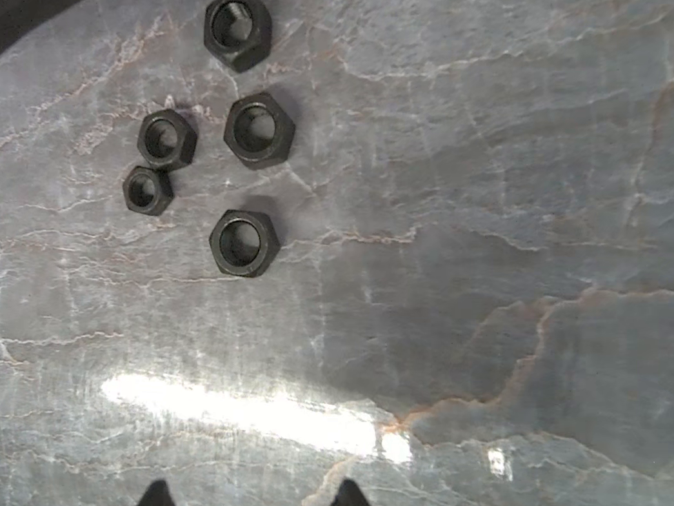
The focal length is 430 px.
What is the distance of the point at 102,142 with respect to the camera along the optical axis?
175mm

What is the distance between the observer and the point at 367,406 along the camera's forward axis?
16.9 centimetres

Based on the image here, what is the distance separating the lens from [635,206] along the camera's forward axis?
0.535 ft

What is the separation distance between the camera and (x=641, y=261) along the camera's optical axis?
16.3 cm

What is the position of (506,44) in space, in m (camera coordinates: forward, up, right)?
(0.165, 0.066, 0.055)

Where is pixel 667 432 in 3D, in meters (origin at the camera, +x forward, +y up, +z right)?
(0.163, -0.054, 0.103)

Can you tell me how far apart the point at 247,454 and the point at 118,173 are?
124 millimetres

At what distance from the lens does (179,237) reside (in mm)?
173

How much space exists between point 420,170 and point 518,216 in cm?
3.5

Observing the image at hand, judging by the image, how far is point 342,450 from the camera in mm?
170

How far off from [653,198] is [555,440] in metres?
0.08

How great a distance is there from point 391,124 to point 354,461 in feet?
0.39

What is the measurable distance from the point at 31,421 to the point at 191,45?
0.18 metres

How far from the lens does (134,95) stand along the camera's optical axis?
174 mm

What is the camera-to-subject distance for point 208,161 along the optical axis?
172mm

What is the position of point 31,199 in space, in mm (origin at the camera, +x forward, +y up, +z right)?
(177, 24, -141)

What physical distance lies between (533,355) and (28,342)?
210 mm

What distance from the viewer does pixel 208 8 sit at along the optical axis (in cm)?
15.9
